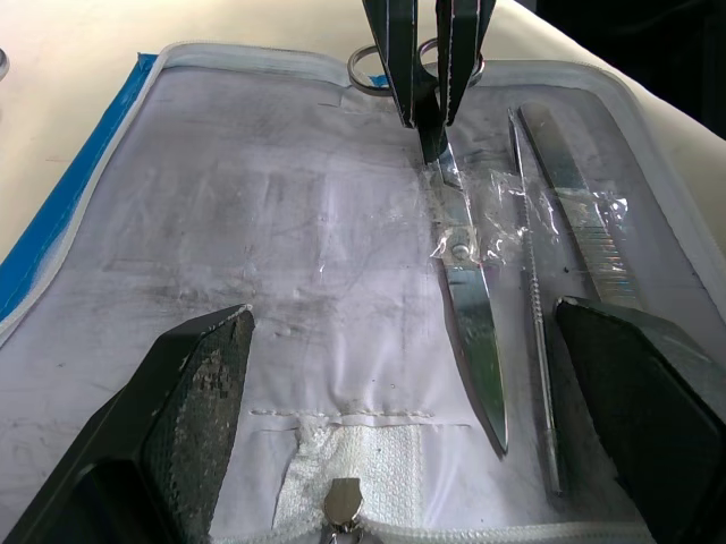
Q: How far back from the spot at pixel column 455, row 526 is the spot at pixel column 672, row 196 along the optical axis?
A: About 54 mm
Q: Is the spot at pixel column 180, row 367 farther from the camera than the spot at pixel column 353, row 333? (Y/N)
A: N
Q: How much distance separates the camera from the spot at pixel column 340, row 486?
A: About 78 mm
Q: Calculate the distance from the spot at pixel column 340, row 486 to the spot at pixel column 672, row 196.
A: About 122 mm
Q: Compute the depth of the spot at pixel column 453, row 331 in camera coordinates.
A: About 100 mm
Q: Find the depth of the spot at pixel column 263, row 104.
A: About 164 mm
Q: Kindly provide the distance between the spot at pixel column 263, row 104 and the spot at pixel column 180, row 367.
A: About 123 mm
Q: Straight-line distance, the spot at pixel column 455, row 526 to the spot at pixel column 453, row 331?
A: About 39 mm
